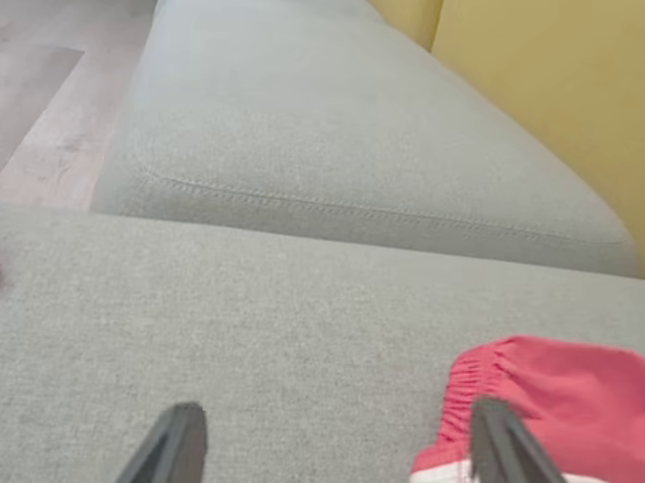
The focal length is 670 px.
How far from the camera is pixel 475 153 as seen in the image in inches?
29.76

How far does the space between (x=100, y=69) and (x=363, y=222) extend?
5.821 ft

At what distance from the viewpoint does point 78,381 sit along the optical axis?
264 millimetres

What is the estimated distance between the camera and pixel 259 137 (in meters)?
0.68

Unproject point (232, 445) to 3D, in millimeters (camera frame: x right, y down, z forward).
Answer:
(-34, 77, 246)

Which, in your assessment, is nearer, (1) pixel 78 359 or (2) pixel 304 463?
(2) pixel 304 463

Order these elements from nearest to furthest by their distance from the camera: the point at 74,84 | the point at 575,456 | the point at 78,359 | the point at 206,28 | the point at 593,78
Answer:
the point at 575,456
the point at 78,359
the point at 593,78
the point at 206,28
the point at 74,84

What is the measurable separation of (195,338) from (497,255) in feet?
1.43

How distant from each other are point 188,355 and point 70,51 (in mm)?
2217

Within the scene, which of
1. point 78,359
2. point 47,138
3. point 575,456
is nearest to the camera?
point 575,456

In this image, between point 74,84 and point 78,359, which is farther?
point 74,84

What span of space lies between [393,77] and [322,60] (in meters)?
0.10

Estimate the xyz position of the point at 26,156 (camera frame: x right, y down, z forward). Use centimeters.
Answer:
(-61.4, -17.3, 144.6)

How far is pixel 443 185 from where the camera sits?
68.2cm

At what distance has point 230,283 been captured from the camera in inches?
14.28

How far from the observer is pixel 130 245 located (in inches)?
15.62

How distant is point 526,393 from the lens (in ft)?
0.85

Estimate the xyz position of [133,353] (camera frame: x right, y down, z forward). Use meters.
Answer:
(-0.082, 0.048, 0.287)

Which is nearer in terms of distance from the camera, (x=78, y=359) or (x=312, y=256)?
(x=78, y=359)

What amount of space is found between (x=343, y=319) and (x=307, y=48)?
2.559ft

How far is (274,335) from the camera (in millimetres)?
319

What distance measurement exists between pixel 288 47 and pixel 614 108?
1.526 ft

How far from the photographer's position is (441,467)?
163 mm
